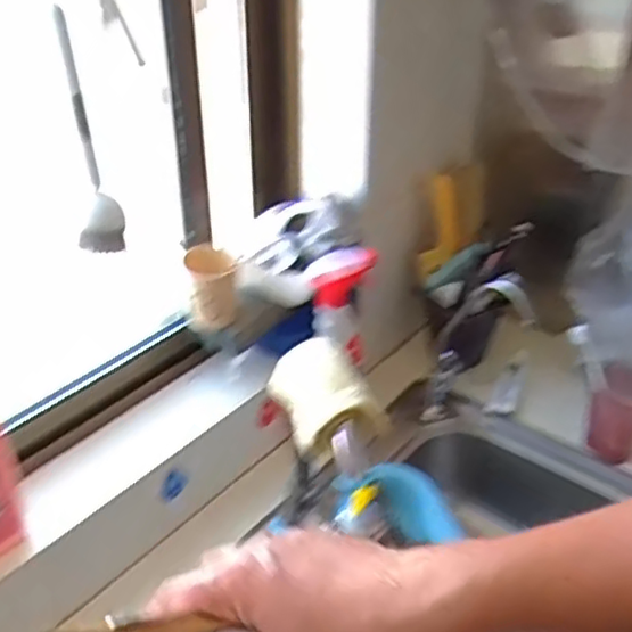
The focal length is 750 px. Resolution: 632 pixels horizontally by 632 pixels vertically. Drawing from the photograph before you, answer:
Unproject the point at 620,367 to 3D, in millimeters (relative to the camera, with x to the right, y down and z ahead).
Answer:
(434, 73, 1082)

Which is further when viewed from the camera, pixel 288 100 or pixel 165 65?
pixel 288 100

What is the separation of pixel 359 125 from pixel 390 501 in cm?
47.5

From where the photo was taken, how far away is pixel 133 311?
0.92 meters

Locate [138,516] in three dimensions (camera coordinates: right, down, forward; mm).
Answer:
(-201, 227, 858)

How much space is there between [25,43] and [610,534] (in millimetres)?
728

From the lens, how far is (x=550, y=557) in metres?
0.35

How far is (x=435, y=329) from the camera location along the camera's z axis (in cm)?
113.5

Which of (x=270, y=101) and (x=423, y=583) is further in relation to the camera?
(x=270, y=101)

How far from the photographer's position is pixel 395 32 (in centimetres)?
100.4

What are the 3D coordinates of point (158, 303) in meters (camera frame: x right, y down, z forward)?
(-0.193, -0.015, 0.919)

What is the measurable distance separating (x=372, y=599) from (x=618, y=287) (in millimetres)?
788

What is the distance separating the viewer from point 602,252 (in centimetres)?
104.6

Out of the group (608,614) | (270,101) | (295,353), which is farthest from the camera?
(270,101)

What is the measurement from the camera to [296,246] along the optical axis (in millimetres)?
977

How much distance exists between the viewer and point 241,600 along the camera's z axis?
14.54 inches

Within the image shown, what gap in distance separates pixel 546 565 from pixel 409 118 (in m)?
0.86

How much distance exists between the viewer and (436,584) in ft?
1.16

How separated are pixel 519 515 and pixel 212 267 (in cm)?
56.6

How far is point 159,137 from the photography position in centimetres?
83.7

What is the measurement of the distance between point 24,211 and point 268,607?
63.1 cm

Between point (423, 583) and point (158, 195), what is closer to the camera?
point (423, 583)

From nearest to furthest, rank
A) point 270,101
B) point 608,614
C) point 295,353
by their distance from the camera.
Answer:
point 608,614 → point 295,353 → point 270,101
